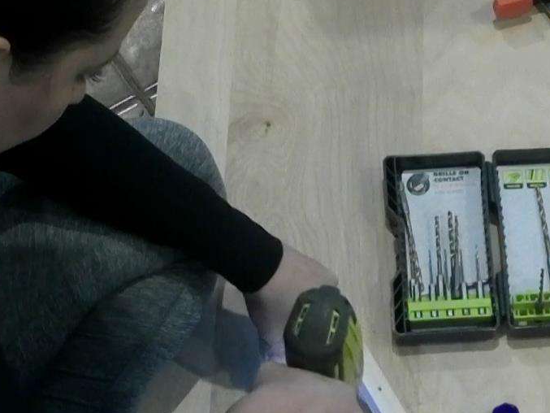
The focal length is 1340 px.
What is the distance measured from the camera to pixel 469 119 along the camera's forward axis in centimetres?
193

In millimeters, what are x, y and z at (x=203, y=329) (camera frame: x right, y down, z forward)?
(-96, 166, 1817)

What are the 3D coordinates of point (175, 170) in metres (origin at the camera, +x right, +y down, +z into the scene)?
(-0.11, -0.04, 1.51)

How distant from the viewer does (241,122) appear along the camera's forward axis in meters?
1.97

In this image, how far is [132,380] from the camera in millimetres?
1533

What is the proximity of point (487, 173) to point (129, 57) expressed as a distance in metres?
0.61

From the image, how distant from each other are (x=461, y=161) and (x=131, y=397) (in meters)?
0.59

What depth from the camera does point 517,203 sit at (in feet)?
5.93

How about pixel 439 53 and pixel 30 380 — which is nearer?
pixel 30 380

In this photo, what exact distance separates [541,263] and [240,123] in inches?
19.4

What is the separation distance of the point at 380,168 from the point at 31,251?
1.92 feet

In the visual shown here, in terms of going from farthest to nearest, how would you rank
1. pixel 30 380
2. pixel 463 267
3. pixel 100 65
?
pixel 463 267 > pixel 30 380 > pixel 100 65

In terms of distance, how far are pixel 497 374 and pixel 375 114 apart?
16.9 inches

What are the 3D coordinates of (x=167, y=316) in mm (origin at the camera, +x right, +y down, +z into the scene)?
(-123, 127, 1553)

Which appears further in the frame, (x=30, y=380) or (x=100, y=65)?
(x=30, y=380)

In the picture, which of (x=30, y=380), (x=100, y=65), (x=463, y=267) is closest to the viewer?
(x=100, y=65)

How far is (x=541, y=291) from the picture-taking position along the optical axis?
1.74m

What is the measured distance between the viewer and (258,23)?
2052 mm

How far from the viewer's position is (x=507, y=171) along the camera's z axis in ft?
5.99

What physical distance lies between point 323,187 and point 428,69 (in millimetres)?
247

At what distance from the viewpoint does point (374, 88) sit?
1.97 metres

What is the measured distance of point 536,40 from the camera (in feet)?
6.51
